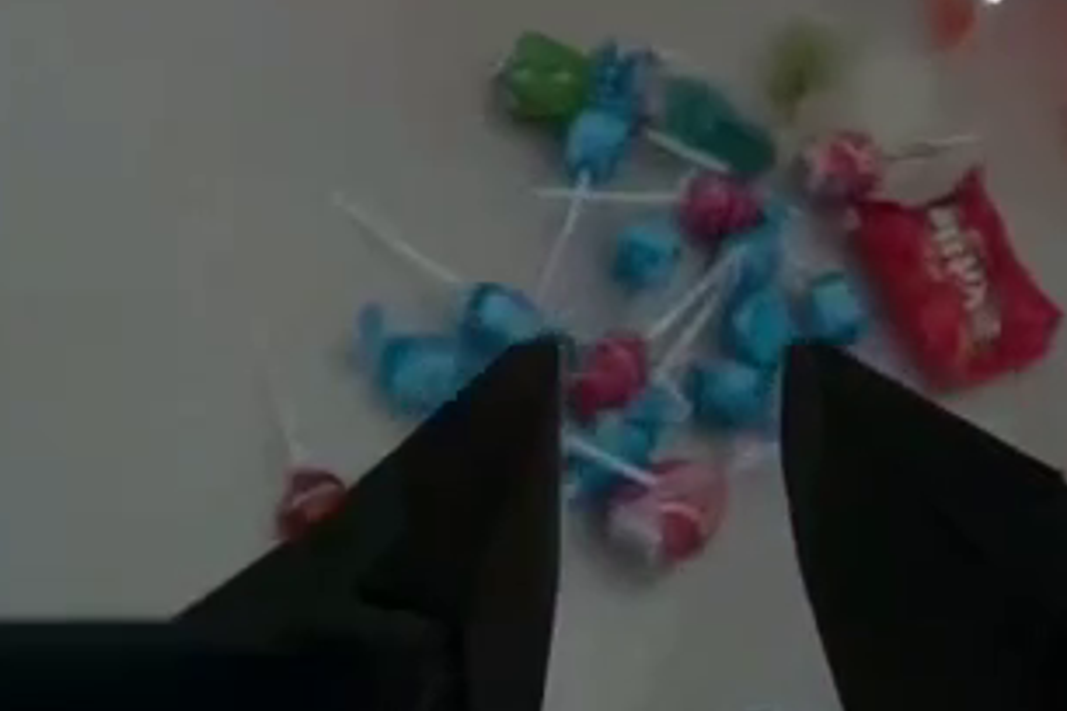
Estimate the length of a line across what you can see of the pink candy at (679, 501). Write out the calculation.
True size ≈ 3.4 cm
Endpoints: (628, 553), (714, 467)
Apparent size = √((714 − 628)² + (553 − 467)²) = 122 px
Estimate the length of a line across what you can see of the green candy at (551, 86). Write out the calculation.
True size ≈ 2.8 cm
Endpoints: (502, 66), (583, 99)
Apparent size = √((583 − 502)² + (99 − 66)²) = 87 px
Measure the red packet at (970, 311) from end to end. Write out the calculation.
True size ≈ 6.4 cm
Endpoints: (911, 208), (1005, 370)
Apparent size = √((1005 − 911)² + (370 − 208)²) = 187 px
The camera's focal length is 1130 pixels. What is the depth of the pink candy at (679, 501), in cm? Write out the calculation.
Depth = focal length × true size ÷ apparent size = 1130 × 3.4 ÷ 122 = 31.5 cm
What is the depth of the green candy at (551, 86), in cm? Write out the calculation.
Depth = focal length × true size ÷ apparent size = 1130 × 2.8 ÷ 87 = 36.4 cm
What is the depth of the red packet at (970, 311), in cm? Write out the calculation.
Depth = focal length × true size ÷ apparent size = 1130 × 6.4 ÷ 187 = 38.7 cm
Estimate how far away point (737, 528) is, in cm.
32.1
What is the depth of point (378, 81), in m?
0.369
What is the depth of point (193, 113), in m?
0.338
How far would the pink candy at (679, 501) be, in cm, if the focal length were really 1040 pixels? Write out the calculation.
Depth = focal length × true size ÷ apparent size = 1040 × 3.4 ÷ 122 = 29.0 cm
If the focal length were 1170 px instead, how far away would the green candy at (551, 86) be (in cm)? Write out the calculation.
Depth = focal length × true size ÷ apparent size = 1170 × 2.8 ÷ 87 = 37.7 cm
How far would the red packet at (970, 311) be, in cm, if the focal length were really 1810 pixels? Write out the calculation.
Depth = focal length × true size ÷ apparent size = 1810 × 6.4 ÷ 187 = 61.9 cm
